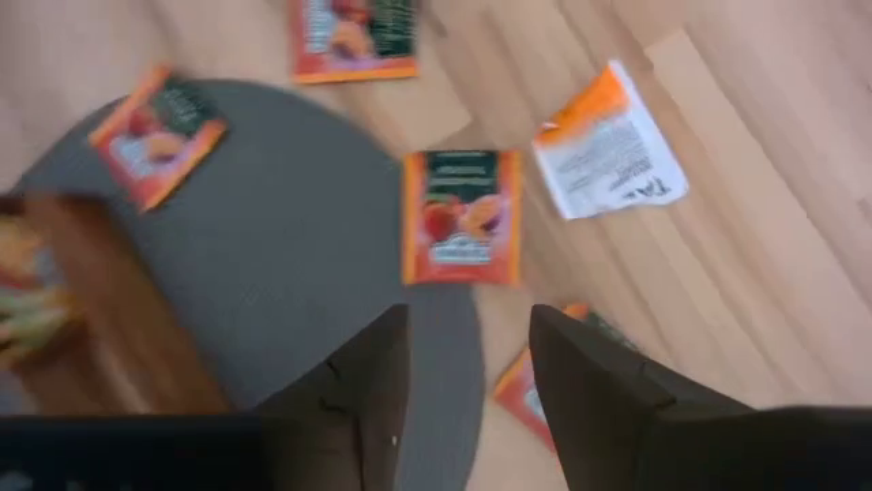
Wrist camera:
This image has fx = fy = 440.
**If the white Tazo sachet at (606,161) started tipping sideways toward the orange tea sachet at (461,192), which side of the white Tazo sachet at (606,161), left or right as the camera sees it, would need a brace?
a: left
b: right**
a

**To bring the white Tazo sachet at (606,161) into the middle of the view after focusing on the orange tea sachet at (461,192), should I tell the operator to pan left or right?
a: right
b: left**
a

